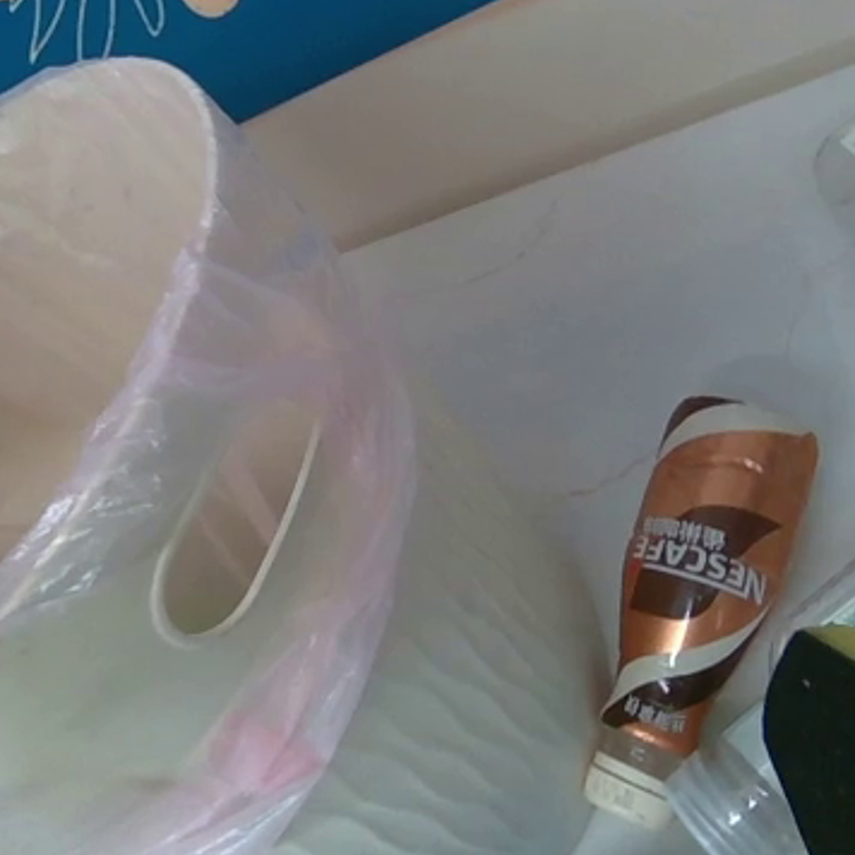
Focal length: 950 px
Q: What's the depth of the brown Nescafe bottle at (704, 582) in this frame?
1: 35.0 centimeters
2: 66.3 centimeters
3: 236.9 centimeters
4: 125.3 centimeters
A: 1: 35.0 centimeters
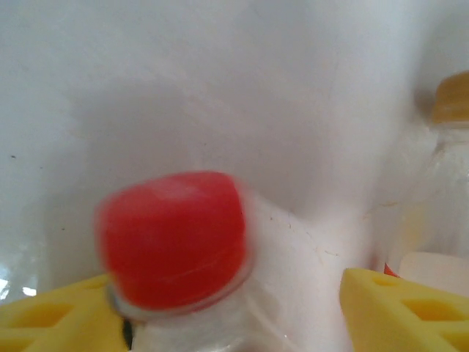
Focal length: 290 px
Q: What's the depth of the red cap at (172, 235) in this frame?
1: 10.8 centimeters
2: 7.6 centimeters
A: 2: 7.6 centimeters
